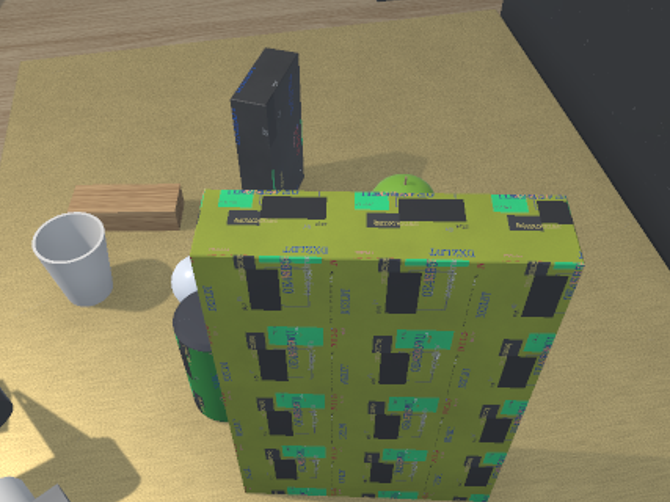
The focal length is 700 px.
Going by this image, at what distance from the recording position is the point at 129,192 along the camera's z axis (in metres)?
0.791

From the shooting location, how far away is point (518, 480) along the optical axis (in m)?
0.597

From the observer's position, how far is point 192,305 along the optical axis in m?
0.568

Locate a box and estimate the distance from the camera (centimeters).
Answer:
(270, 123), 68.7 centimeters

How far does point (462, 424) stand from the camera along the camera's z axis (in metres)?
0.486

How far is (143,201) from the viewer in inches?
30.73

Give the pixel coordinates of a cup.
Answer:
(72, 242)

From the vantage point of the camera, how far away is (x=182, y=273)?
2.237 feet

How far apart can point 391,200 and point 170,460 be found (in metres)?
0.351

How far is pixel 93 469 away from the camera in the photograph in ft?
1.970

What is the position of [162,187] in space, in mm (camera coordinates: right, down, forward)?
(-198, -73, 796)

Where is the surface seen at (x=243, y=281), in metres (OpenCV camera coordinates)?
(-0.049, 0.017, 0.376)

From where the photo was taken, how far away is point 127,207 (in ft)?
2.539
